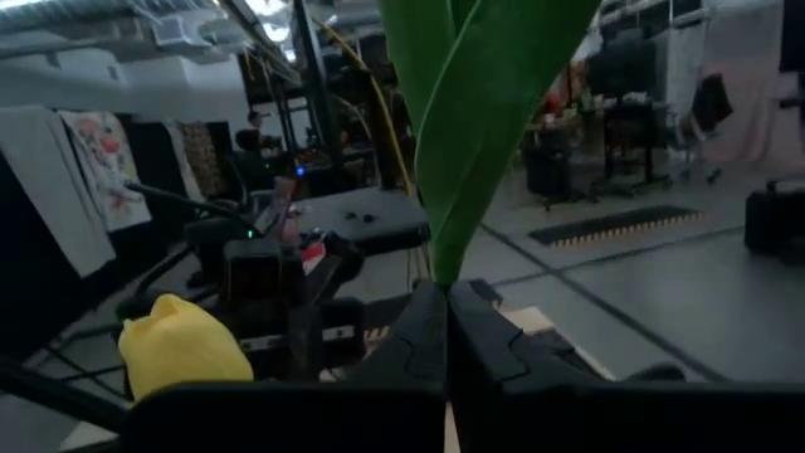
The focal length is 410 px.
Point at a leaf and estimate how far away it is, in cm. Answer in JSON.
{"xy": [521, 35], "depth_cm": 8.4}
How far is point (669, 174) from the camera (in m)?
4.344
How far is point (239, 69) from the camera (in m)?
4.241
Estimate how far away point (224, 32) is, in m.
4.002
